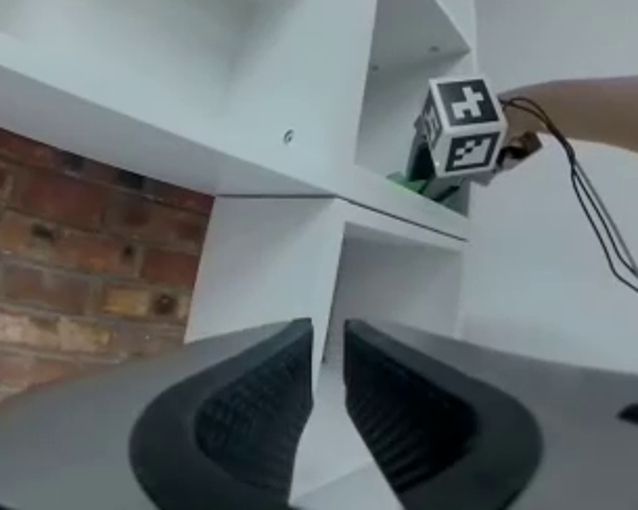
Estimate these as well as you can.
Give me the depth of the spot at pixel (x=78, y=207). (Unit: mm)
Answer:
about 359 millimeters
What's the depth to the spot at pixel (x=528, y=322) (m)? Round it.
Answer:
about 0.67 meters
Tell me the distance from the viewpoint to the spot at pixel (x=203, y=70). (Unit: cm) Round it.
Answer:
about 38 centimeters
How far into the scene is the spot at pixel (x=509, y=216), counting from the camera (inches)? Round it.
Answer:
about 28 inches
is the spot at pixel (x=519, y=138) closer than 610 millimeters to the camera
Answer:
yes
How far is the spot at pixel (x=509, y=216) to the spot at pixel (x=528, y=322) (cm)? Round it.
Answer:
about 26 centimeters
